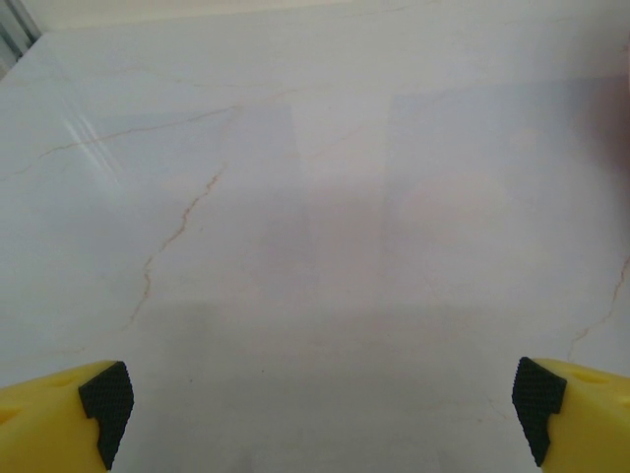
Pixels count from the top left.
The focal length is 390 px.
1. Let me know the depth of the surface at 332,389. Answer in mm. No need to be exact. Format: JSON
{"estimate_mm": 150}
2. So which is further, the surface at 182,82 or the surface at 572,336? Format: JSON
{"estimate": "surface at 182,82"}
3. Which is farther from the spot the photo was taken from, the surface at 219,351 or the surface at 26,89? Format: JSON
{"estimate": "surface at 26,89"}
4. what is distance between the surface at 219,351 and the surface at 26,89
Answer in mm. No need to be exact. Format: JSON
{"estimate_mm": 304}
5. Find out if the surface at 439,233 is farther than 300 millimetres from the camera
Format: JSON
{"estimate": false}
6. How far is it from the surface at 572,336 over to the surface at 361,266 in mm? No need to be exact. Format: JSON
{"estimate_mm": 90}
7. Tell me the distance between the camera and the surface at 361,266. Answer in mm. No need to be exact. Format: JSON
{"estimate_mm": 183}
